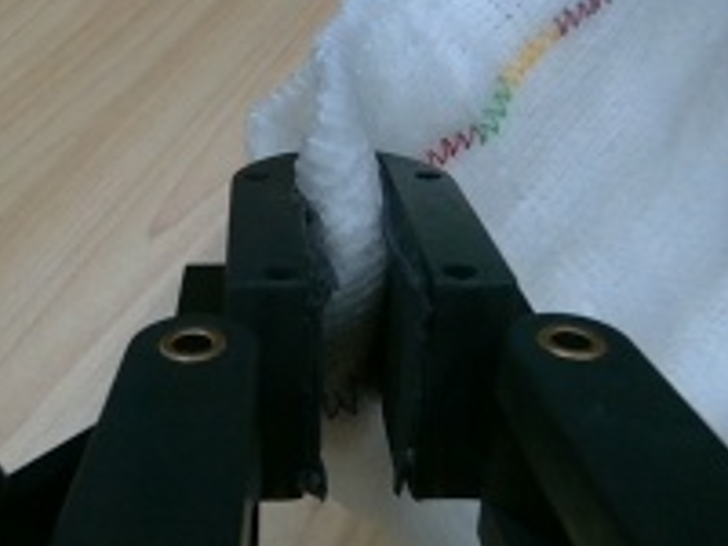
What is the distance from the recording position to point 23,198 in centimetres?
21.4

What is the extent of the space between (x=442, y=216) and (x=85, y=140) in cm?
16.5

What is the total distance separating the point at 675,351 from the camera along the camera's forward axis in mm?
159

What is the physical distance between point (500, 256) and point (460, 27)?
42 mm

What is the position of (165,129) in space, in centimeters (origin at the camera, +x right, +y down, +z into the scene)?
(-5.8, -4.2, 22.6)

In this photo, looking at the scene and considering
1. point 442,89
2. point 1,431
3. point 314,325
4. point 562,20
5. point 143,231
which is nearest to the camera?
point 314,325

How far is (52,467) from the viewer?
0.228ft

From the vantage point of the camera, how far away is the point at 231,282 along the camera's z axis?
78mm

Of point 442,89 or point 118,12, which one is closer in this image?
point 442,89

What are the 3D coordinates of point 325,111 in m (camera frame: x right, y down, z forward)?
(-0.005, -0.020, 0.097)

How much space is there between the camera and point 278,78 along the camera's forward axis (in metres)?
0.235

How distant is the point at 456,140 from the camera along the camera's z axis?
110 millimetres

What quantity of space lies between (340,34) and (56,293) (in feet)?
0.425

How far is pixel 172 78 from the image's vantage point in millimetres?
236

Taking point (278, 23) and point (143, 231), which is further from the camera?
point (278, 23)

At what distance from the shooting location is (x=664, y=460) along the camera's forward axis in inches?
2.45

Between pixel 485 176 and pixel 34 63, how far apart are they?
0.590 feet

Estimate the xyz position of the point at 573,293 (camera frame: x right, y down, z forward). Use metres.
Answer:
(0.035, 0.003, 0.137)

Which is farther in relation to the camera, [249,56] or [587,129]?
[249,56]

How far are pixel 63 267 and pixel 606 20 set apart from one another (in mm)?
144

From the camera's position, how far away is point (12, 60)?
240mm

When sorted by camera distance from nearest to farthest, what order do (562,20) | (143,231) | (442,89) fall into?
(442,89), (562,20), (143,231)
